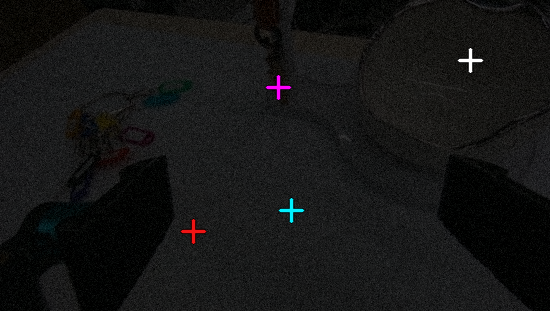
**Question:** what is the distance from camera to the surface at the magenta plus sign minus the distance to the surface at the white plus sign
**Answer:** 6 cm

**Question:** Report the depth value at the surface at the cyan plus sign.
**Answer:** 25 cm

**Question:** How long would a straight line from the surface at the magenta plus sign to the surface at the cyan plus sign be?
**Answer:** 13 cm

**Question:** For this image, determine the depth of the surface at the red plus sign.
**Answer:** 25 cm

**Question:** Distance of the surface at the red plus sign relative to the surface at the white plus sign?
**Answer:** 28 cm

